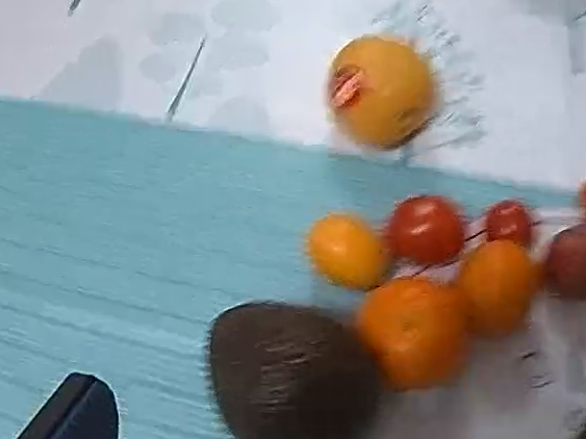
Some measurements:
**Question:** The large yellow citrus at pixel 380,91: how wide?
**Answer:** Around 0.053 m across.

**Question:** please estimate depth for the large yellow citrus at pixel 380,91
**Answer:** Estimated at 0.286 m.

